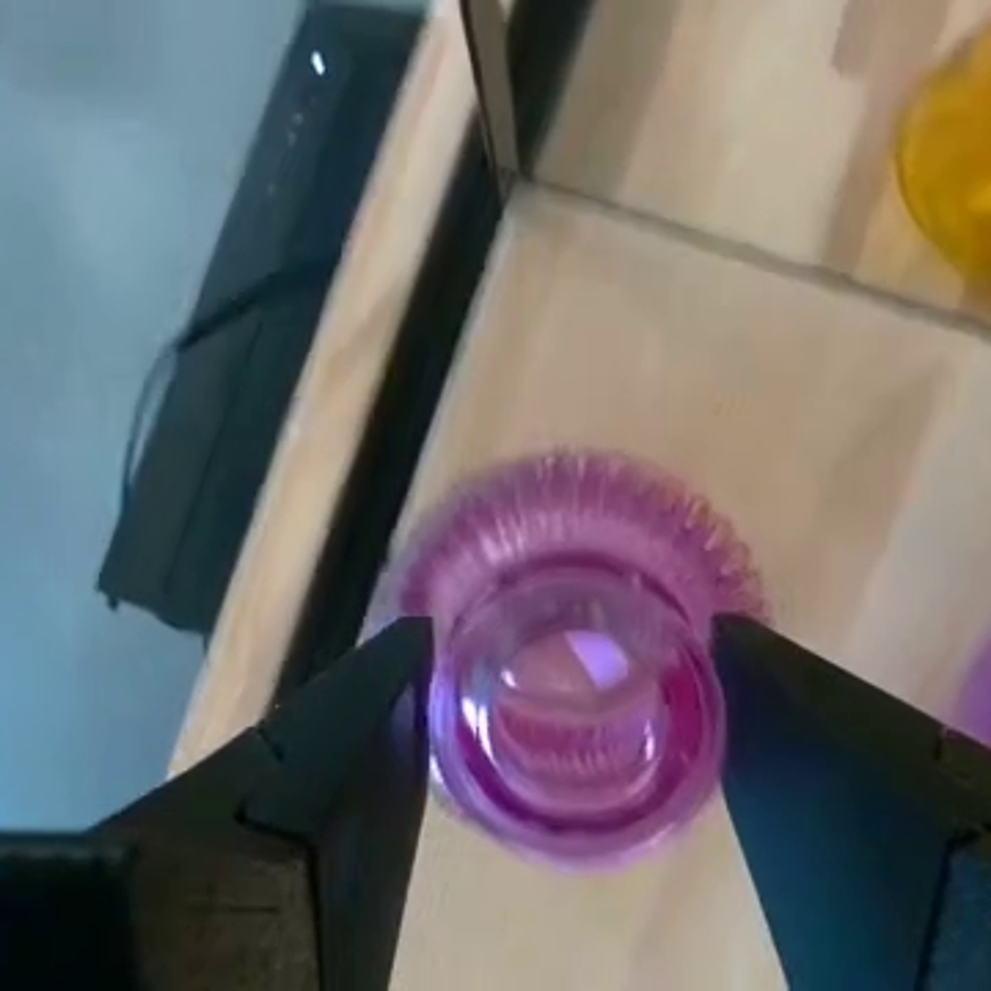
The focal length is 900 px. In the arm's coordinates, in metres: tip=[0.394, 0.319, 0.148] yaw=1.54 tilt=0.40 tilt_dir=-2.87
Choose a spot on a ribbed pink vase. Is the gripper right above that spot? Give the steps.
Ribbed pink vase: at (565, 769)
Going straight down, the gripper lands at: (583, 659)
Error right in the image ≈ -0.001 m
Error up in the image ≈ -0.009 m
Image right, in the arm's axes = (cos(yaw), sin(yaw)) = (cos(1.54), sin(1.54)) = (0.031, 1.000)
Image up, in the arm's axes = (-sin(yaw), cos(yaw)) = (-1.000, 0.031)
Move = error right × image right + error up × image up = -0.001 × (0.031, 1.000) + (-0.009) × (-1.000, 0.031) = (0.009, -0.001) m
New position = tip + move = (0.394, 0.319) + (0.009, -0.001) = (0.403, 0.318) m
Length of the move = √(0.009² + (-0.001)²) = 0.009 m
Lined up (within 0.02 m)? 0.009 < 0.02, so yes
